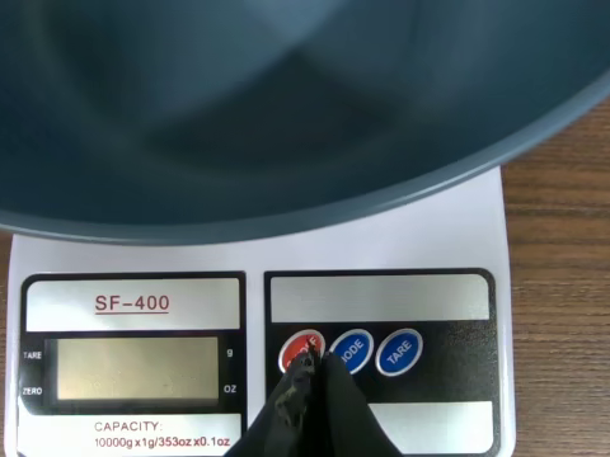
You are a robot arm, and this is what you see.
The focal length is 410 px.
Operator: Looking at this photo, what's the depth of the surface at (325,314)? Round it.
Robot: ~5 in
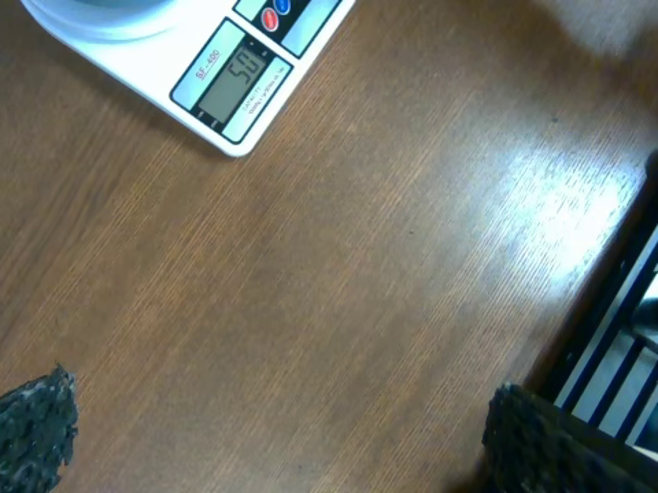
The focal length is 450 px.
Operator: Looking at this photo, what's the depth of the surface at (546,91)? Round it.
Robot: ~13 in
